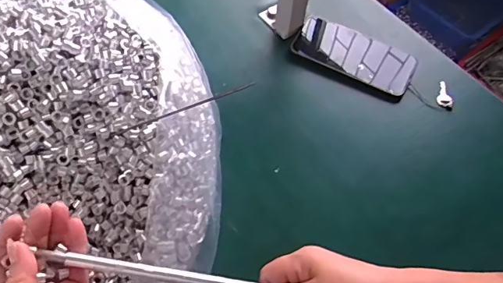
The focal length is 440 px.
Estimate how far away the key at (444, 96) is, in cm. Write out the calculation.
Opposite edges: (439, 82), (451, 109)
True size: about 3.9 cm
Size in the image = sqrt((451 - 439)^2 + (109 - 82)^2) = 30 px
Distance = focal length * true size / size in the image = 440 * 3.9 / 30 = 57.2 cm
